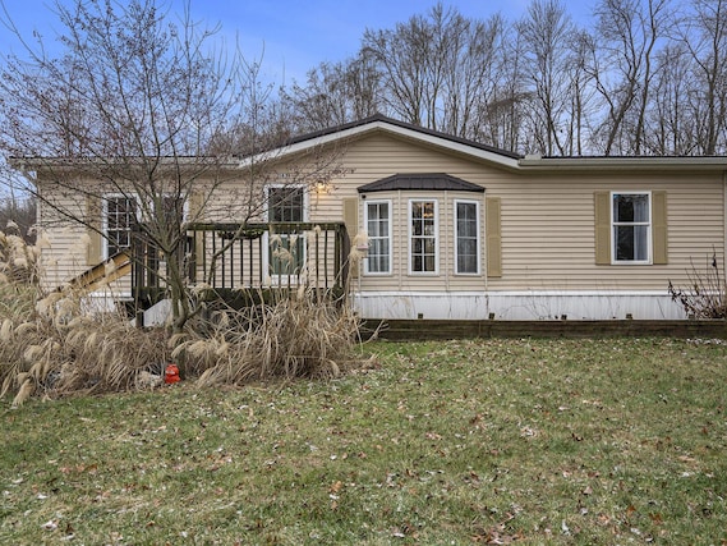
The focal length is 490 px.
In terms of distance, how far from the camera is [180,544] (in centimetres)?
246

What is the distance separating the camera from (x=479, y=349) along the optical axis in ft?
23.0

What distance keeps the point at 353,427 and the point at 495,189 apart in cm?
726

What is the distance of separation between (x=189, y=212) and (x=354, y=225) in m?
3.27

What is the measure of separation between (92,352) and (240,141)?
299cm

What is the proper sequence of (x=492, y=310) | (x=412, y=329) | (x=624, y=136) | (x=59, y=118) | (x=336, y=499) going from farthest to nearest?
(x=624, y=136) > (x=492, y=310) > (x=412, y=329) > (x=59, y=118) > (x=336, y=499)

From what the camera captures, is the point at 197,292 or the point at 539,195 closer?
the point at 197,292

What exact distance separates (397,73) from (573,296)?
16.9 meters

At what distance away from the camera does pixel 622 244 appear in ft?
33.2

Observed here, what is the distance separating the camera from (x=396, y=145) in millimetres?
10065

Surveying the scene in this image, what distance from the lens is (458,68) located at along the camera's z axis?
75.3ft

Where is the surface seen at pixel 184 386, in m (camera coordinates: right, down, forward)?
(-1.93, 1.23, 5.35)

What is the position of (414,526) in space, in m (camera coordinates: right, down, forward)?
(0.27, 1.35, 2.62)

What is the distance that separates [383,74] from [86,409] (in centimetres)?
2176

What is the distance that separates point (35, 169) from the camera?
5.40m

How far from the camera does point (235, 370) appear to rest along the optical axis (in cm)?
543

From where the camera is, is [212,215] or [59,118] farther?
[212,215]

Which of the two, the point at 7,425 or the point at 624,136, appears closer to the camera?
the point at 7,425

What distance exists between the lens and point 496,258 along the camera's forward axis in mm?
9952

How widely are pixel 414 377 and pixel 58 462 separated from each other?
346cm

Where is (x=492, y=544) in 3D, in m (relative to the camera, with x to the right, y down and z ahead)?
(0.64, 1.34, 2.44)

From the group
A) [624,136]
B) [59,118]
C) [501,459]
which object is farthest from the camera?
[624,136]

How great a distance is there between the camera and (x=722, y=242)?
32.9ft
